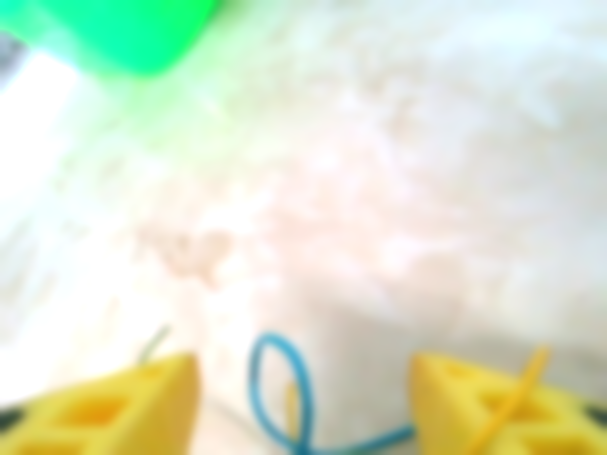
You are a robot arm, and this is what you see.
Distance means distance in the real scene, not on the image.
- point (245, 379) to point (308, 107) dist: 0.126 metres
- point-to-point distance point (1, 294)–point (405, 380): 0.293 metres
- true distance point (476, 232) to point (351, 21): 0.143 metres
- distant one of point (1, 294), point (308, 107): Point (1, 294)
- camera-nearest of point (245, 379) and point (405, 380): Point (405, 380)
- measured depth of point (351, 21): 0.197 metres
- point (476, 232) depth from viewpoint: 0.112 metres
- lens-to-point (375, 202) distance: 0.136 metres
